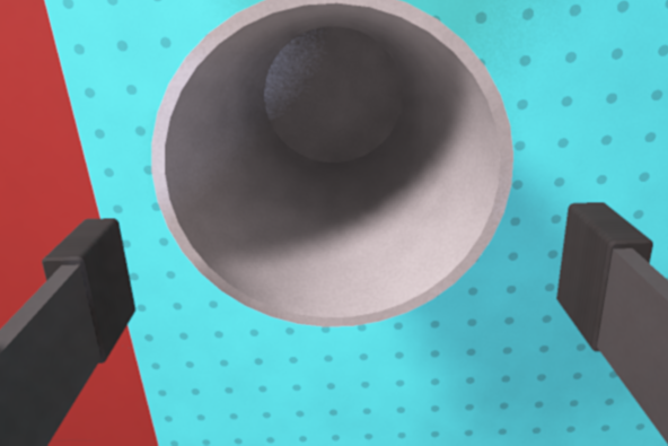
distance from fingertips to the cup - 99 mm
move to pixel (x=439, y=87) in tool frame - Right: 28 mm, up: 29 mm, forward: 48 mm
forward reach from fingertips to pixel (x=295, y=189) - 73 mm
